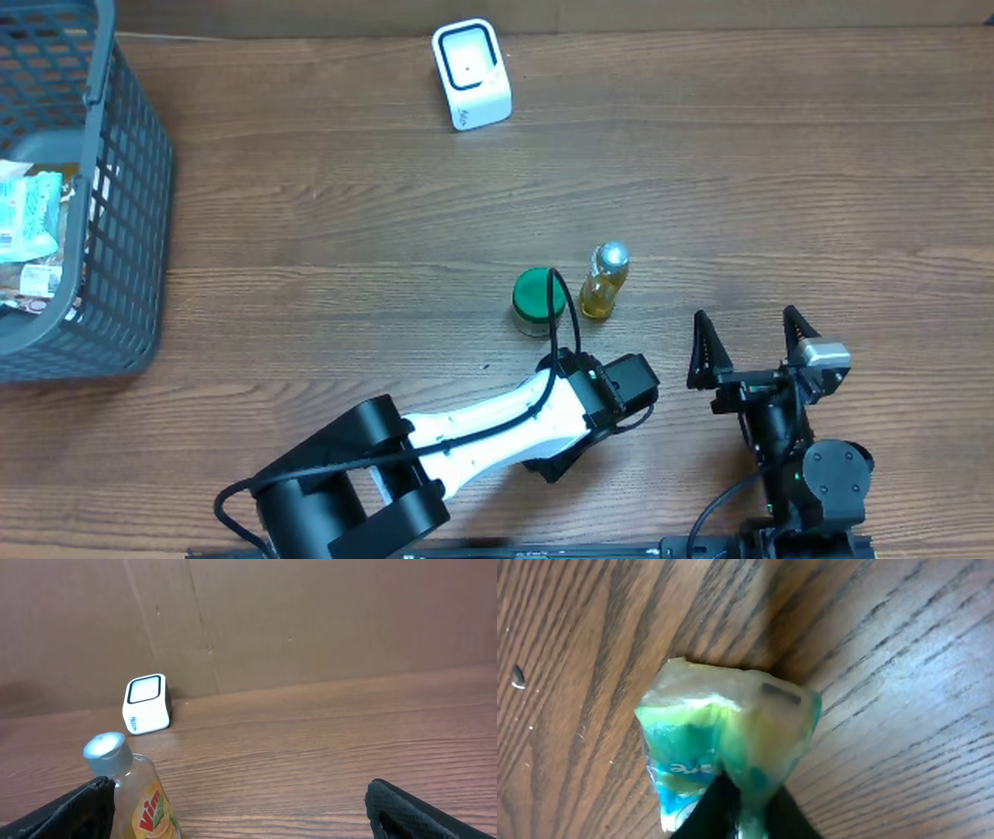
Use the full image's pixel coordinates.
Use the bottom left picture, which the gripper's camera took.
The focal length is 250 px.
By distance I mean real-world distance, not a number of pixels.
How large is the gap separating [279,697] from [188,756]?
0.25 m

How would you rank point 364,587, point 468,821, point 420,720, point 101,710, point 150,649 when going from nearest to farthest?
point 468,821, point 420,720, point 364,587, point 150,649, point 101,710

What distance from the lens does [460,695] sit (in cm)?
45.7

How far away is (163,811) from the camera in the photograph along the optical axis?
23.0 centimetres

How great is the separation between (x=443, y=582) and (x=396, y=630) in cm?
11.3

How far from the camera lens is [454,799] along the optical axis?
0.28 m

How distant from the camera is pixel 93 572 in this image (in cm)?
56.3

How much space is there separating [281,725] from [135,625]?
0.42 metres

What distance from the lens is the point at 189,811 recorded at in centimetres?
32.6

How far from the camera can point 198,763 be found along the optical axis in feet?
1.35

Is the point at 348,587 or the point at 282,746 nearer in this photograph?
the point at 282,746

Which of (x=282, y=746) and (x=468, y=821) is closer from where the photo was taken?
(x=468, y=821)

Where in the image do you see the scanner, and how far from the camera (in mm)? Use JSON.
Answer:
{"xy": [146, 703], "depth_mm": 521}

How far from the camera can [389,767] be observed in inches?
13.10

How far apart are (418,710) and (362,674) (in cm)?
17.2

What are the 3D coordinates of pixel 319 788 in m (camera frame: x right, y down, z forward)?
(0.094, 0.116, 0.321)

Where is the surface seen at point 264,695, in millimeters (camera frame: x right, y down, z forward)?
(45, -4, 595)

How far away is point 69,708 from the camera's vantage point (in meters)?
0.75
